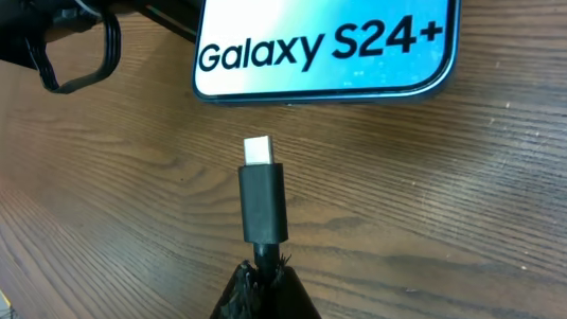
Give the depth of the surface at <124, 0> relative to the camera.
A) 102 mm B) 317 mm C) 148 mm D) 217 mm
C) 148 mm
Check whether the surface at <370, 123> lies at a greater depth than the surface at <262, 19>.
A) Yes B) No
A) Yes
Looking at this photo, what's the depth of the surface at <493, 105>?
A) 47 mm B) 182 mm C) 357 mm D) 92 mm
B) 182 mm
The surface at <3, 205> — depth?
A) 2556 mm B) 529 mm C) 1163 mm
B) 529 mm
What distance separates the surface at <67, 136> from the camera?
A) 277 mm B) 442 mm
B) 442 mm
I want to know how far the surface at <64, 245> is from the camera.
A) 835 mm B) 404 mm C) 195 mm
B) 404 mm
